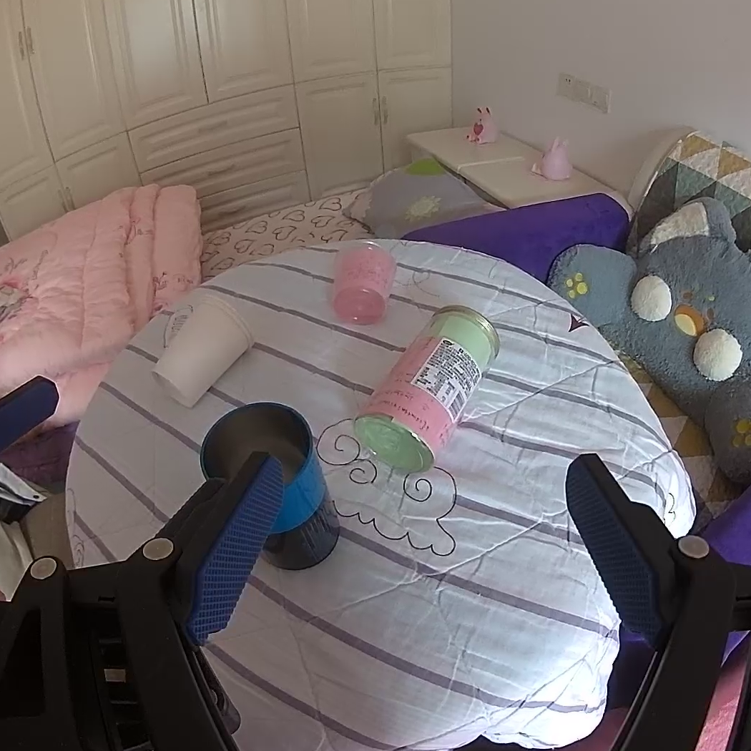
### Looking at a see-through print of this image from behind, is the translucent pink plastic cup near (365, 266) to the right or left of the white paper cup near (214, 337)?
left

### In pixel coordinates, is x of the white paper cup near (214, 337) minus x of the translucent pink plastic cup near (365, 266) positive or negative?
negative

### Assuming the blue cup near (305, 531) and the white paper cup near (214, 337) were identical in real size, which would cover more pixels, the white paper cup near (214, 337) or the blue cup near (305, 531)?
the blue cup

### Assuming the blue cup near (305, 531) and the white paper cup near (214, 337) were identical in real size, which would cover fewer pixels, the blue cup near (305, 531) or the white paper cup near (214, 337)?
the white paper cup

